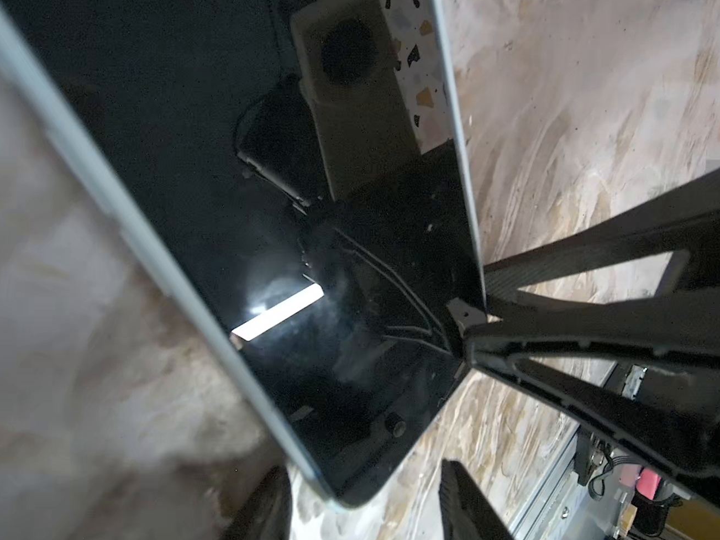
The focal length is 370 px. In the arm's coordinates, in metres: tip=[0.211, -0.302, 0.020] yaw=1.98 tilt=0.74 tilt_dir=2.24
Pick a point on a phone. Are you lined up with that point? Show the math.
Phone: at (217, 90)
Spot straight below the gripper: (343, 474)
Gap right in the image ≈ -0.023 m
Gap up in the image ≈ 0.085 m
Image right, in the arm's axes = (cos(yaw), sin(yaw)) = (cos(1.98), sin(1.98)) = (-0.398, 0.917)
Image up, in the arm's axes = (-sin(yaw), cos(yaw)) = (-0.917, -0.398)
Move = gap right × image right + gap up × image up = -0.023 × (-0.398, 0.917) + 0.085 × (-0.917, -0.398) = (-0.069, -0.055) m
Target = tip + move = (0.211, -0.302) + (-0.069, -0.055) = (0.142, -0.357) m
Length of the move = √((-0.069)² + (-0.055)²) = 0.088 m
Lined up (within 0.02 m)? 0.088 ≥ 0.02, so no
